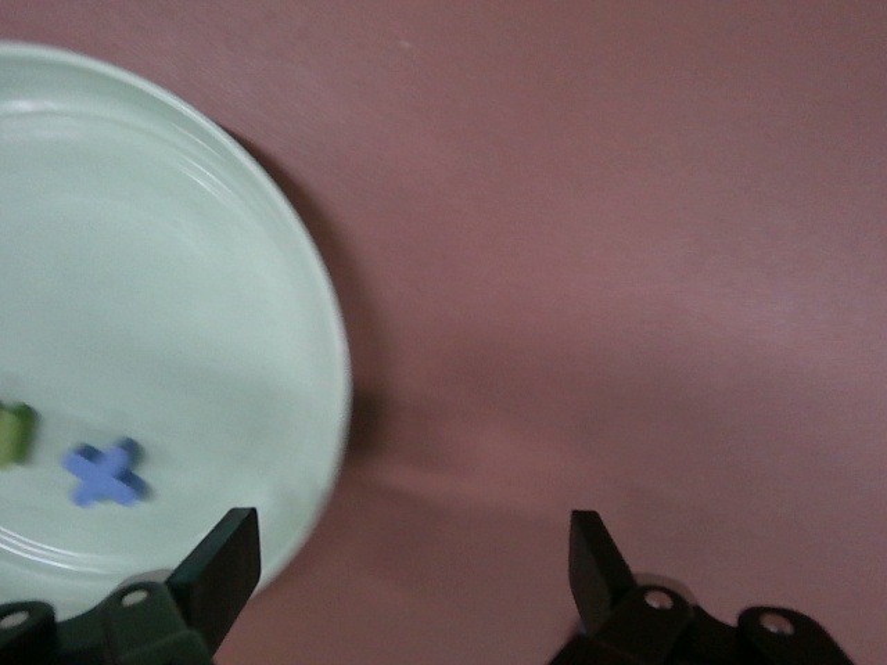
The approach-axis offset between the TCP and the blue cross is 3.1 centimeters.
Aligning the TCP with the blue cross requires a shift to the left.
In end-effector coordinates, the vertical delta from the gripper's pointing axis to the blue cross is 0.9 centimeters up.
